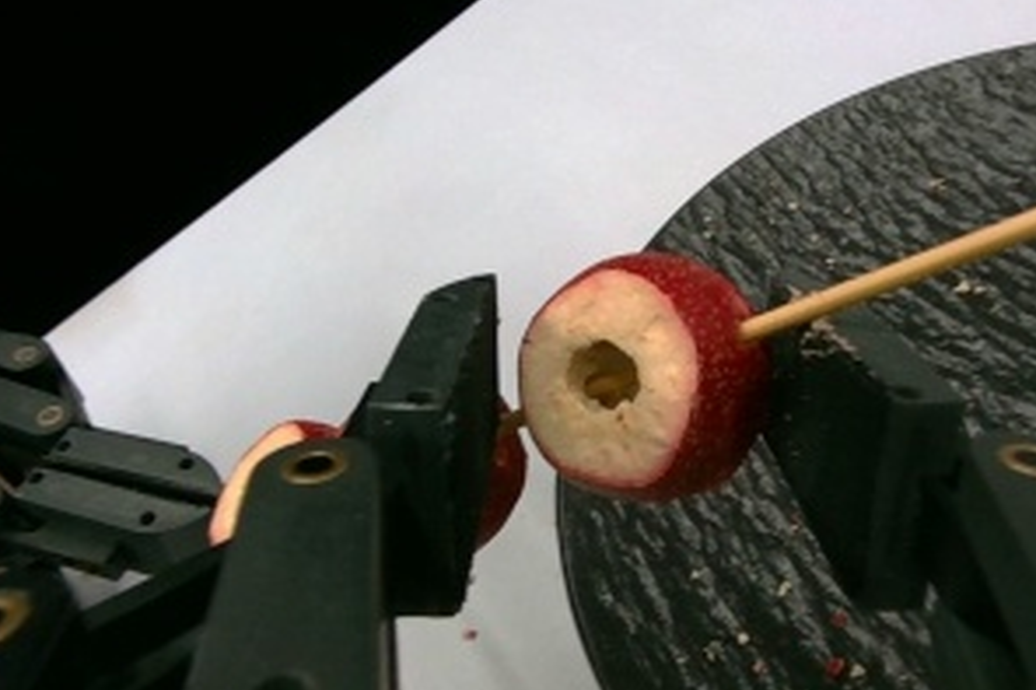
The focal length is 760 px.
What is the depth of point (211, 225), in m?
0.434
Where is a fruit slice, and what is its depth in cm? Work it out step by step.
Pixel: (645, 376)
Endpoints: (519, 376), (768, 376)
Apparent size = 768 − 519 = 249 px
Physical size ≈ 3.1 cm
Depth = focal length × physical size / apparent size = 760 × 3.1 / 249 = 9.5 cm
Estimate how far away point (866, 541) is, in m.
0.075
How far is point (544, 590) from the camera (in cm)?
19.2
